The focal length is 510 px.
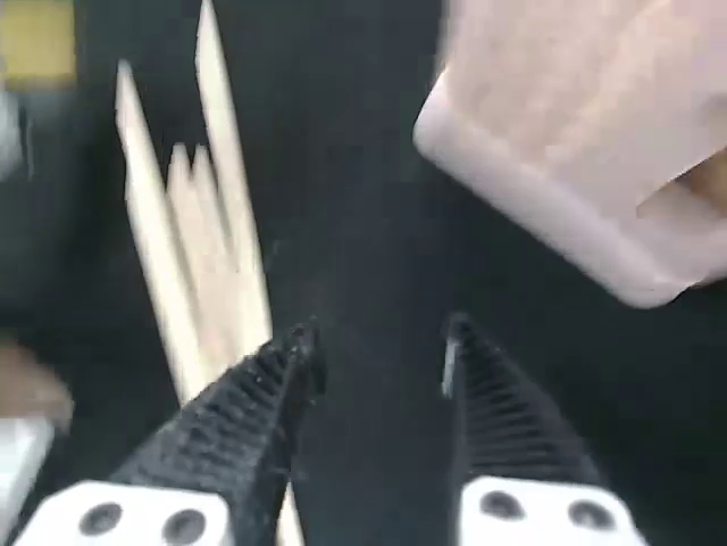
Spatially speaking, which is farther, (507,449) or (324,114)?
(324,114)

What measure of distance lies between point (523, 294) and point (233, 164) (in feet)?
0.461

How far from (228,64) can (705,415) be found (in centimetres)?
26.0

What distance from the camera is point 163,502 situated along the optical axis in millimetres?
76

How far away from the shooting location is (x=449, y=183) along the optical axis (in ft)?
0.758

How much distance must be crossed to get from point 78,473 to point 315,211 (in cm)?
14.3

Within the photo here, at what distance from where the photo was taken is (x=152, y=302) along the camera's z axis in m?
0.218

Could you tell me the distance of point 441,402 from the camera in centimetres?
21.0

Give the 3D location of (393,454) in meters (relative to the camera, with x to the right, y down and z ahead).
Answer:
(0.007, 0.072, 0.205)

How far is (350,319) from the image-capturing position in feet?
0.711

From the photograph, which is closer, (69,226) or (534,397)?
(534,397)

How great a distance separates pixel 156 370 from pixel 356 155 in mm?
126

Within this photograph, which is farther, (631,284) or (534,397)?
(631,284)

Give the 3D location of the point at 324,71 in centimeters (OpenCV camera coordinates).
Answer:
(-2.4, -9.5, 24.2)

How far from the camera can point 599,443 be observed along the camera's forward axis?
0.683 feet

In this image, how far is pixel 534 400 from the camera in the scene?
0.330 feet

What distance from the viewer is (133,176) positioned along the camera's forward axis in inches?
9.05

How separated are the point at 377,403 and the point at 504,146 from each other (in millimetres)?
114

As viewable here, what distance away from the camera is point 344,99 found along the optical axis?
0.239 meters

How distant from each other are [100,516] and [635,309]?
0.211 metres

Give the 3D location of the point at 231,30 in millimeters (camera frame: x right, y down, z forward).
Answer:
(-70, -117, 247)
